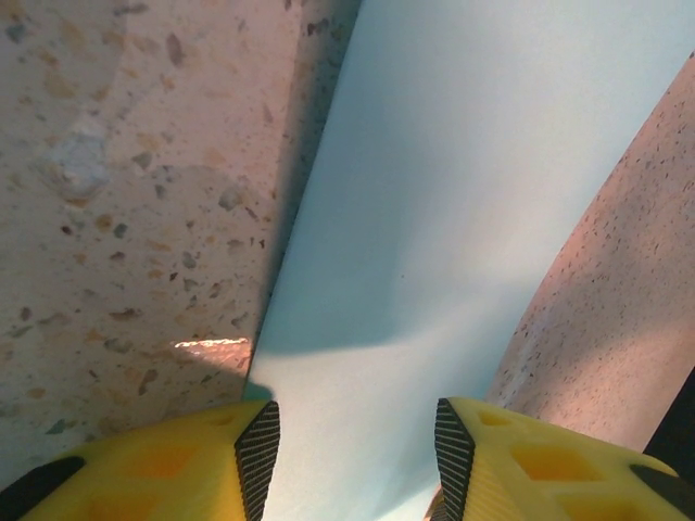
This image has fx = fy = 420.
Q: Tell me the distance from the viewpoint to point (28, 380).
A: ~6.0 cm
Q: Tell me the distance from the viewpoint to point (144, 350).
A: ~6.9 cm
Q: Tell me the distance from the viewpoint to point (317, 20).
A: ~6.4 cm
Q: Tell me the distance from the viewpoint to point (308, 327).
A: ~8.9 cm
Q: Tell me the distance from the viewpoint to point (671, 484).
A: ~5.7 cm
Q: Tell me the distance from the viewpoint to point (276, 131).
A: ~6.8 cm
